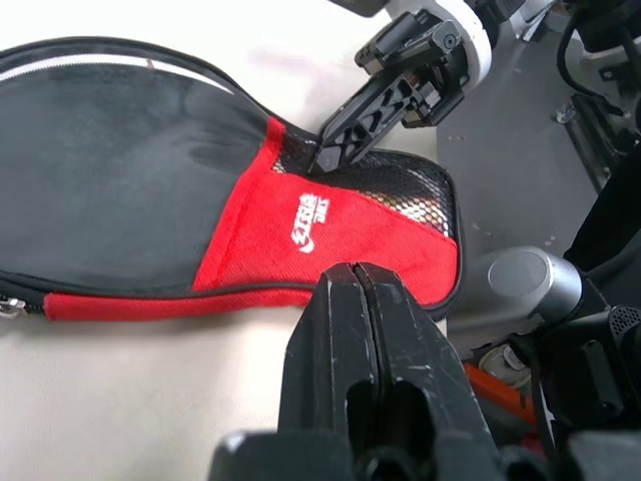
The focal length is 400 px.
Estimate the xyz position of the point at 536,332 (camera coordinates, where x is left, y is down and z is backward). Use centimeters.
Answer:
(-18.3, 7.6, -33.2)

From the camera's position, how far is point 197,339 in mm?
168

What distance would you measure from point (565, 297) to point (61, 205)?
13.53 inches

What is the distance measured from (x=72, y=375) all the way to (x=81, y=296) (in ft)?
0.100

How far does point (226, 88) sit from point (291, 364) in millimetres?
210

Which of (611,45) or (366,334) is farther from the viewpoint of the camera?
(611,45)

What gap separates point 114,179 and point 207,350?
0.093 metres

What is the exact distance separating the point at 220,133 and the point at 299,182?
5.5 cm

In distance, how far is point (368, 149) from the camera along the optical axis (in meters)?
0.223

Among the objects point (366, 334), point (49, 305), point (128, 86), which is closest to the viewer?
point (366, 334)

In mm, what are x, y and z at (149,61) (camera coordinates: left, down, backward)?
(100, -107, -230)

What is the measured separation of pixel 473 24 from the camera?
19.6 centimetres

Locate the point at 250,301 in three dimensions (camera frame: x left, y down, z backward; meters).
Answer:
(0.029, 0.025, -0.167)

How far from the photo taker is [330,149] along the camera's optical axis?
0.214 meters

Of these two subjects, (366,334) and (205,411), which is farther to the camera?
(205,411)

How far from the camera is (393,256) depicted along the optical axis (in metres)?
0.192

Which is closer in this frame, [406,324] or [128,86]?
[406,324]

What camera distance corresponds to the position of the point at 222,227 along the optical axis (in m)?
0.181

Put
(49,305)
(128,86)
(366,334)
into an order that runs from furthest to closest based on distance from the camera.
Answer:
(128,86) > (49,305) > (366,334)

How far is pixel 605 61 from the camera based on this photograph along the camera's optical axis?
0.280 metres

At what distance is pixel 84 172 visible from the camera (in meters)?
0.185

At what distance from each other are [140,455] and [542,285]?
29.4cm

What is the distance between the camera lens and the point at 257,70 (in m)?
0.300
